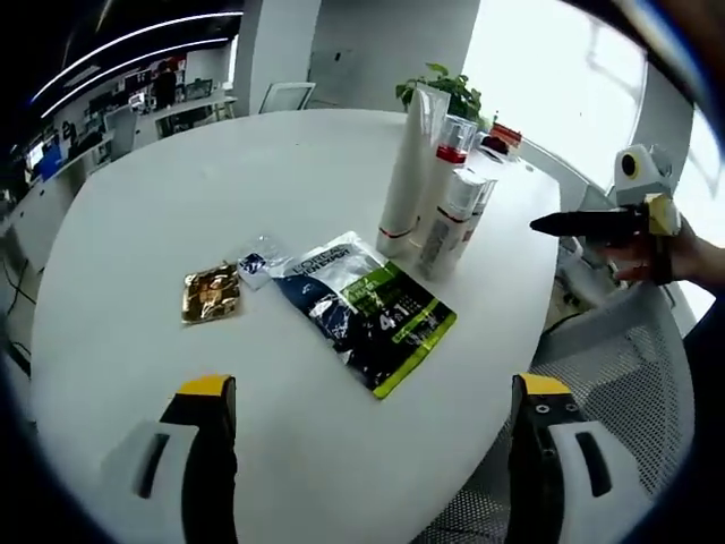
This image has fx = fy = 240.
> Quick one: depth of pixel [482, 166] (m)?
0.737 m.
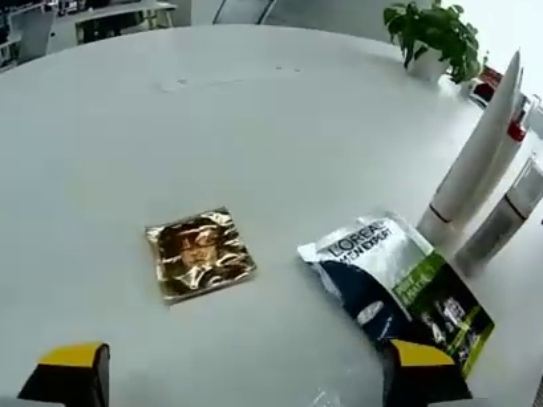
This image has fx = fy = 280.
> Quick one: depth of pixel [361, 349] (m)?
0.155 m.
